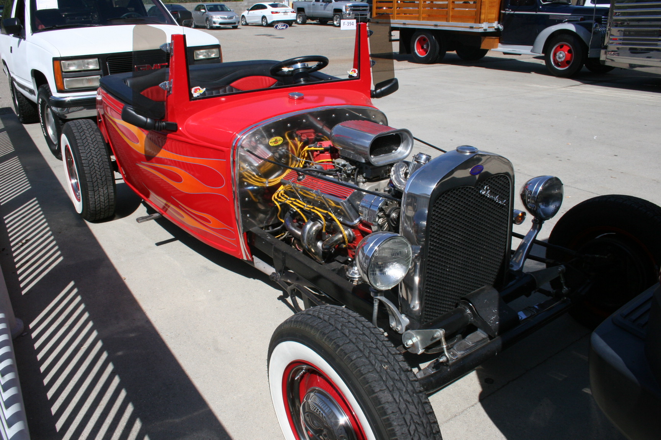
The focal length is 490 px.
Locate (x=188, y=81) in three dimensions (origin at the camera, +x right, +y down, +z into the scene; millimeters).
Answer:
(-862, -844, 2986)

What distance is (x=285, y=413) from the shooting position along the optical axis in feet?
6.87

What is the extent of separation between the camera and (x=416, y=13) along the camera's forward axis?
13.5 m

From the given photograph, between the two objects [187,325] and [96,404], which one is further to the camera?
[187,325]

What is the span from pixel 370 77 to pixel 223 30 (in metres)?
23.0

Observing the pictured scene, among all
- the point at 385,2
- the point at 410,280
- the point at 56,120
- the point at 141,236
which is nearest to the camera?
the point at 410,280

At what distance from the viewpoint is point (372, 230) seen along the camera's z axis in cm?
250

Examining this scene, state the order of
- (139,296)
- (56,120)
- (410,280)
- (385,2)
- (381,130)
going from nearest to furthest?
(410,280)
(381,130)
(139,296)
(56,120)
(385,2)

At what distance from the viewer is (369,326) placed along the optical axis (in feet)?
6.05

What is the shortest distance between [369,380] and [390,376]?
0.07m

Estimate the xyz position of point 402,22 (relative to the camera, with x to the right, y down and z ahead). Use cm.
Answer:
(205, -558, 1385)

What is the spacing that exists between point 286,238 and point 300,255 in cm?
52

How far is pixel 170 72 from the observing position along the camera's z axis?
2.94 metres

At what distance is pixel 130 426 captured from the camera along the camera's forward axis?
2215 mm

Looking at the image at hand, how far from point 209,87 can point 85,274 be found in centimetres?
163

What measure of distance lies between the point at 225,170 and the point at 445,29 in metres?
11.6

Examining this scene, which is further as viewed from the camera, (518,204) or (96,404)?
(518,204)

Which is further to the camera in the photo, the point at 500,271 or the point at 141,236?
the point at 141,236

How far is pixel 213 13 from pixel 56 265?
2347 cm

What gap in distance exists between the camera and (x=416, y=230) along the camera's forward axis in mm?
1972

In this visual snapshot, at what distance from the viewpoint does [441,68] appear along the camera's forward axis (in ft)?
42.4

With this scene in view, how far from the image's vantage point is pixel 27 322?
2.96 metres

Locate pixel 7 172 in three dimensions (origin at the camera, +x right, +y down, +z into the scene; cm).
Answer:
(-370, -54, 561)
